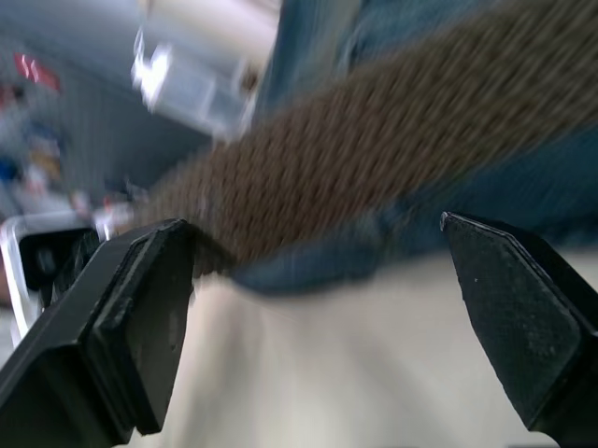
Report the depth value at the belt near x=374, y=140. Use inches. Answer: 3.4 in
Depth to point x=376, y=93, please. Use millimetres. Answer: 85 mm
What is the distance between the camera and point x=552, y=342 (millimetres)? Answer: 61 mm
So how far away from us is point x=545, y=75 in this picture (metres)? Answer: 0.076 m
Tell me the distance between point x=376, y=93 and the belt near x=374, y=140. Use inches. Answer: 0.4 in
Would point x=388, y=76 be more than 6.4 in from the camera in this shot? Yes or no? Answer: no
